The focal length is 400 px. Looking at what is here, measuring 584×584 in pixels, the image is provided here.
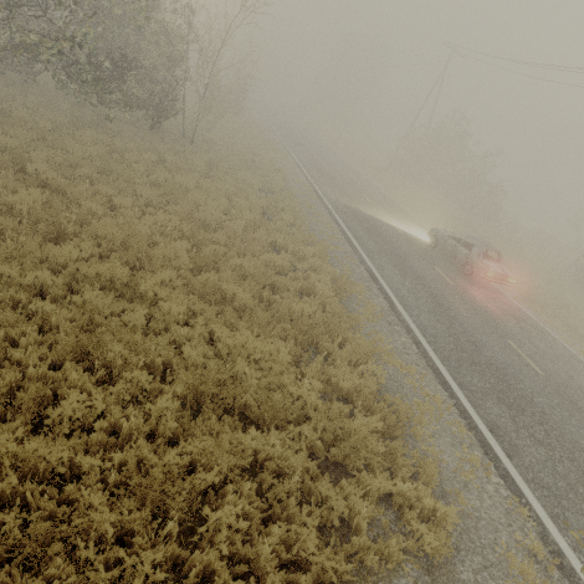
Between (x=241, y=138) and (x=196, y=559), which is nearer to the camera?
(x=196, y=559)

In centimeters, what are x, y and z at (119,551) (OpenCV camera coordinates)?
(-165, 247, 365)

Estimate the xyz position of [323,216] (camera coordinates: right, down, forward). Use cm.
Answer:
(135, -337, 1801)

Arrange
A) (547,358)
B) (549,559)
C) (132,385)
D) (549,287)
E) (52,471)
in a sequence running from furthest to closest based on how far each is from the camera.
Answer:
(549,287) > (547,358) > (549,559) > (132,385) > (52,471)

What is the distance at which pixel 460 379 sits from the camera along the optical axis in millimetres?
9636

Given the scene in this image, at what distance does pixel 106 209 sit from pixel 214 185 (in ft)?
19.3

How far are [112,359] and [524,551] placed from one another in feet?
22.2

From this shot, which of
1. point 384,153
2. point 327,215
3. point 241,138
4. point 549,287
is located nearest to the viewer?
point 327,215

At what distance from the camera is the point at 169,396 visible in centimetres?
549

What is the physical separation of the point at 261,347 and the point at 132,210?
21.0ft

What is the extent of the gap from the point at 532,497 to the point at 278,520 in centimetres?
469

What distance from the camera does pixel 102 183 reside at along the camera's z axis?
452 inches

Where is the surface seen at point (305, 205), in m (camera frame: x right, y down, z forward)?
(0.54, -4.03, 18.69)

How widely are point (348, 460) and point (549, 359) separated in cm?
962

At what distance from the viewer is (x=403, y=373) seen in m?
9.21

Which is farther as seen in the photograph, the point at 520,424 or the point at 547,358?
the point at 547,358

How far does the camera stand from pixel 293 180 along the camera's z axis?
2225cm

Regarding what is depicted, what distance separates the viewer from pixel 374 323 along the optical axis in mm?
10838

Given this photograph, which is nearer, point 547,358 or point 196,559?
point 196,559
